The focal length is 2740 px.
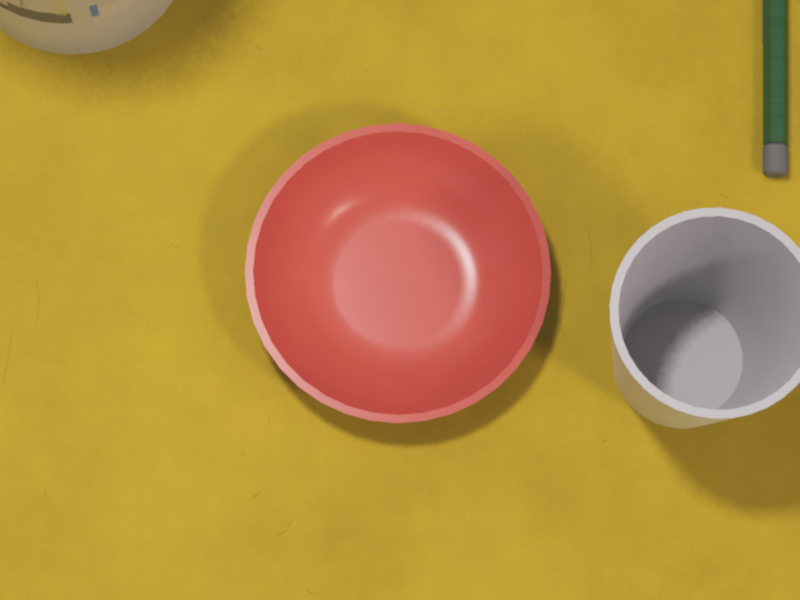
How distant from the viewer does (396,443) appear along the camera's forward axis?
1016 mm

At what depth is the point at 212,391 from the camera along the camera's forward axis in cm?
101.8

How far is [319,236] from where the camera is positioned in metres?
1.025

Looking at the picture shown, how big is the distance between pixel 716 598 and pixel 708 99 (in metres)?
0.190

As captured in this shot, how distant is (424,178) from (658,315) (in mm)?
101

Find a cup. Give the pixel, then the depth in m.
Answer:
[706, 318], 1.025 m

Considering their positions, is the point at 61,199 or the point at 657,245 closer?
the point at 657,245

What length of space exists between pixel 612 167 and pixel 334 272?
113 millimetres

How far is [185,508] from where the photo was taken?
1.009m

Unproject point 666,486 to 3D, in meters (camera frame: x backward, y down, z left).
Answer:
(-1.016, 0.069, -0.099)

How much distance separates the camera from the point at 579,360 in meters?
1.024

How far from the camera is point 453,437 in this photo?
3.338ft

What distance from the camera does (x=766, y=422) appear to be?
1.022 m

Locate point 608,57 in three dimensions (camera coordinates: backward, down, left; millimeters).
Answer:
(-1048, -93, -80)

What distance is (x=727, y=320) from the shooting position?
1025 millimetres

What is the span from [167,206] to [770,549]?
0.848 feet
